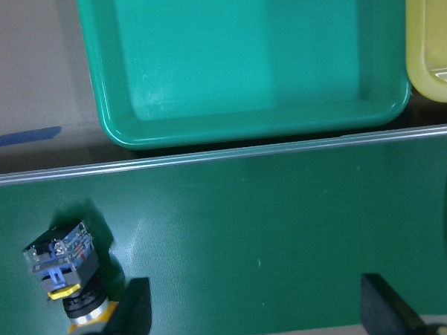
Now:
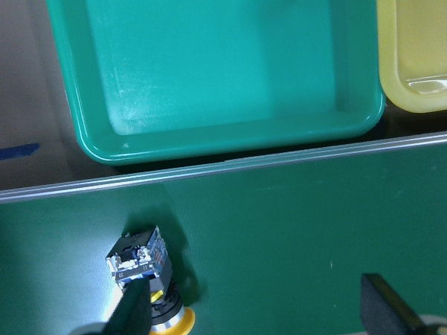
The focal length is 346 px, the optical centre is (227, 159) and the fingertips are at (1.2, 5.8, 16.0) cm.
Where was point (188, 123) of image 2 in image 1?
[209, 110]
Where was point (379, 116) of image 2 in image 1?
[404, 105]
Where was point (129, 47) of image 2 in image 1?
[154, 31]
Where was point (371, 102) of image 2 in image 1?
[396, 91]
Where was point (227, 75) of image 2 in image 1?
[251, 62]
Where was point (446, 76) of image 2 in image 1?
out of view
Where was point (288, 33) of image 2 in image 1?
[313, 20]
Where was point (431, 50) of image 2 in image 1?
out of view
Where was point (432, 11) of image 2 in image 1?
out of view
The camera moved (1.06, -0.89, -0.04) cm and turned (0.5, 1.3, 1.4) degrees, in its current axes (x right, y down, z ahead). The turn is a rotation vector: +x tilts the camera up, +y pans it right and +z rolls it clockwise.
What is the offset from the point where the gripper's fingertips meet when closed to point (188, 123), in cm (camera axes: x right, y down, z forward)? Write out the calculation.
Same point in image 1: (209, 110)
Lens distortion: small
Without the rotation = (209, 110) rotated by (-0.5, -1.3, -1.4) degrees = (200, 114)
Shift in x = 200 - 188 = 12 px
Pixels from centre = 200 - 227 = -27 px
Depth = (focal length · move right - pixels from centre · move ahead) / shift = (346 · 1.06 - (-27) · (-0.04)) / 12 = (366.76 - 1.08) / 12 = 365.68 / 12 = 30.5 cm
Right of the camera = (x - centre x) · depth / focal length = (188 - 227) · 30.5 / 346 = -3.4 cm
Down from the camera = (y - centre y) · depth / focal length = (123 - 159) · 30.5 / 346 = -3.2 cm
Offset = (right, down, depth) - fingertips = (-3.4, -3.2, 30.5) - (1.2, 5.8, 16.0) = (-4.6, -9.0, 14.5) cm
Is that point where the fingertips would close? no
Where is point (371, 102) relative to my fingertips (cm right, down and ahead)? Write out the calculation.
Same point in image 1: (396, 91)
Lens distortion: small
Without the rotation = (396, 91) rotated by (-0.5, -1.3, -1.4) degrees = (384, 91)
Shift in x = 384 - 371 = 13 px
Pixels from centre = 384 - 227 = 157 px
Depth = (focal length · move right - pixels from centre · move ahead) / shift = (346 · 1.06 - 157 · (-0.04)) / 13 = (366.76 - (-6.28)) / 13 = 373.04 / 13 = 28.7 cm
Right of the camera = (x - centre x) · depth / focal length = (371 - 227) · 28.7 / 346 = 11.9 cm
Down from the camera = (y - centre y) · depth / focal length = (102 - 159) · 28.7 / 346 = -4.7 cm
Offset = (right, down, depth) - fingertips = (11.9, -4.7, 28.7) - (1.2, 5.8, 16.0) = (10.7, -10.5, 12.7) cm
Is that point where the fingertips would close? no
